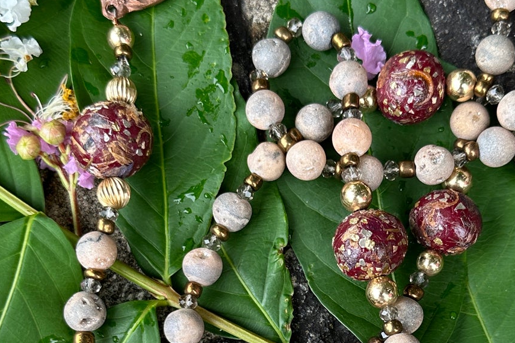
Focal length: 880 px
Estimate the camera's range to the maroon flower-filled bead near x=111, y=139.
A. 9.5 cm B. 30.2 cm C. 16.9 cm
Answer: C
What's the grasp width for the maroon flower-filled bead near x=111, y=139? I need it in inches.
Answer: 0.6 in
